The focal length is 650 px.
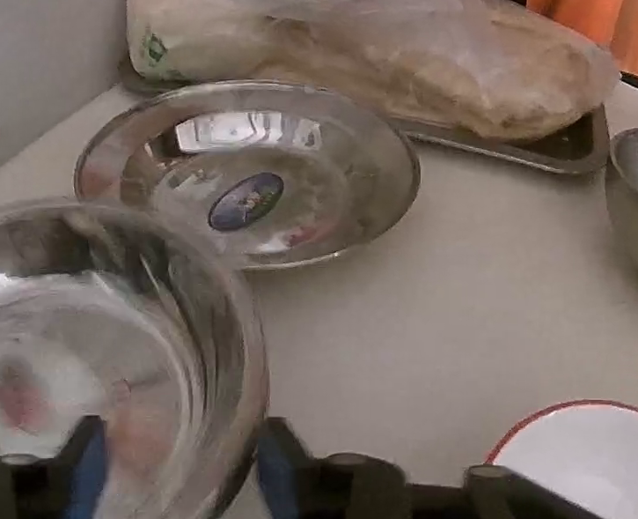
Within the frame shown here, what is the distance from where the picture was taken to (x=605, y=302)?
27.3 cm

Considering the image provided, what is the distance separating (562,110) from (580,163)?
3.0cm

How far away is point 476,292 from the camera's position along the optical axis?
273 mm

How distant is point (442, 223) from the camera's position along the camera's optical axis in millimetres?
306

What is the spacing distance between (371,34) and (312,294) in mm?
162

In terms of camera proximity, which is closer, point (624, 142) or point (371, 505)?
point (371, 505)

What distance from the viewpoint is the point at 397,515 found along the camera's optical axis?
8.1cm

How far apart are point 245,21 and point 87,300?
0.212m

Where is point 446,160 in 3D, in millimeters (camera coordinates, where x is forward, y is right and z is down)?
(347, 70, -53)

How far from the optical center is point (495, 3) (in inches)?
14.09

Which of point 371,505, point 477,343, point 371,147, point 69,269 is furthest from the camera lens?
point 371,147

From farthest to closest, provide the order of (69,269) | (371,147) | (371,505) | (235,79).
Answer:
1. (235,79)
2. (371,147)
3. (69,269)
4. (371,505)

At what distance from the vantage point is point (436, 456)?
0.210m

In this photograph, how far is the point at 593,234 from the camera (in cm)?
30.8

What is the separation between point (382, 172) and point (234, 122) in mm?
90

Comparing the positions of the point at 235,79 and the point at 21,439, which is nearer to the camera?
the point at 21,439

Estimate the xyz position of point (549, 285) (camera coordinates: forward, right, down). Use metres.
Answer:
(0.278, 0.103, 0.011)

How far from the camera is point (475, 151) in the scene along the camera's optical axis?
341mm

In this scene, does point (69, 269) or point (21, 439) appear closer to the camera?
point (21, 439)

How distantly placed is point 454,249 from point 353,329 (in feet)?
0.229

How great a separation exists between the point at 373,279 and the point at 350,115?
110 millimetres

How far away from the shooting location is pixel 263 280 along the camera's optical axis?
269 mm

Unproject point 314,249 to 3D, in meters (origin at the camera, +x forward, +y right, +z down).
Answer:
(0.271, -0.002, -0.004)
